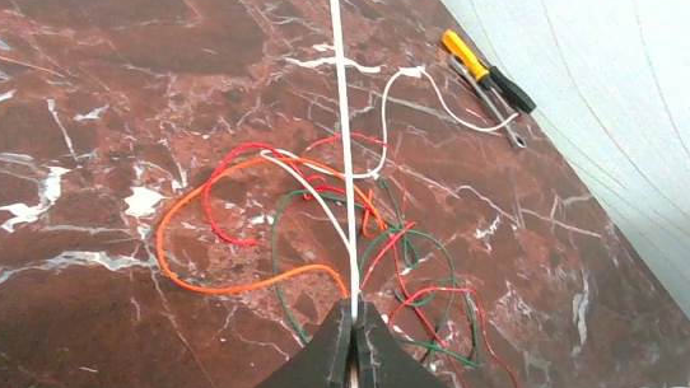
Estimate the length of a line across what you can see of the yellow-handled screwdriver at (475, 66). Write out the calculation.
Physical span ~ 13.5 cm
Endpoints: (443, 39), (530, 112)
Span in the image = sqrt((530 - 443)**2 + (112 - 39)**2) = 114 px
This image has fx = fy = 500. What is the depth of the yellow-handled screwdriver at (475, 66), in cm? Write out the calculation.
Distance = focal length * physical span / span in the image = 500 * 13.5 / 114 = 59.2 cm
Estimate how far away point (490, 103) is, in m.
0.552
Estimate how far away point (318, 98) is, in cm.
38.0
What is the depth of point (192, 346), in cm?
22.0
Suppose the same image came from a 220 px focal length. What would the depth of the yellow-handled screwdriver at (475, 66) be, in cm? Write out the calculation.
Distance = focal length * physical span / span in the image = 220 * 13.5 / 114 = 26.1 cm
